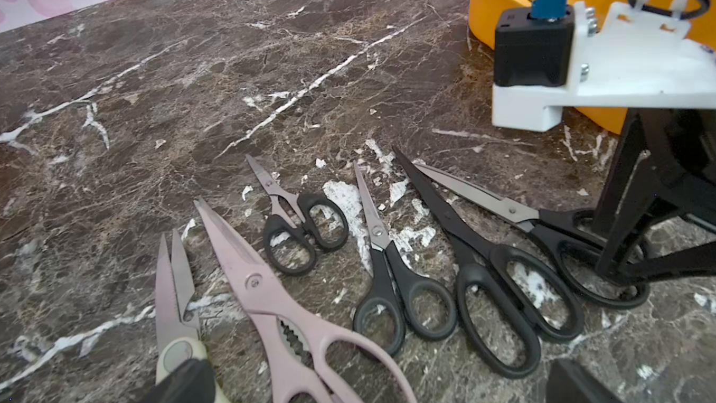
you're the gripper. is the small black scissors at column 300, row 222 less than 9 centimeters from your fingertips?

no

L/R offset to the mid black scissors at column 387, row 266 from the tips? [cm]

right: 0.6 centimeters

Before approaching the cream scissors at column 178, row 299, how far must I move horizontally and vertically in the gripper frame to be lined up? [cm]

left: 12.7 centimeters / down: 7.9 centimeters

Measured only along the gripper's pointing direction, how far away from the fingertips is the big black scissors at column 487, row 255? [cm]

12.7 centimeters

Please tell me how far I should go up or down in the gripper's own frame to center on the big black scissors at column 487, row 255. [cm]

down: 6.3 centimeters

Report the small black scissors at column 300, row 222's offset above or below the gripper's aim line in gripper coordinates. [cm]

down: 5.9 centimeters

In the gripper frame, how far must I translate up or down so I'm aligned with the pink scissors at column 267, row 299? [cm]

down: 7.5 centimeters

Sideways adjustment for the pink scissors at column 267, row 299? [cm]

left: 6.9 centimeters

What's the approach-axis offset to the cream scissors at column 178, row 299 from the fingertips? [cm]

10.5 centimeters

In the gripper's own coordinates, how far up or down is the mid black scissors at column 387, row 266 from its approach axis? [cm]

down: 6.7 centimeters

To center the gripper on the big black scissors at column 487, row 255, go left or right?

right

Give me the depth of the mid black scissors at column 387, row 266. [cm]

23.3 centimeters

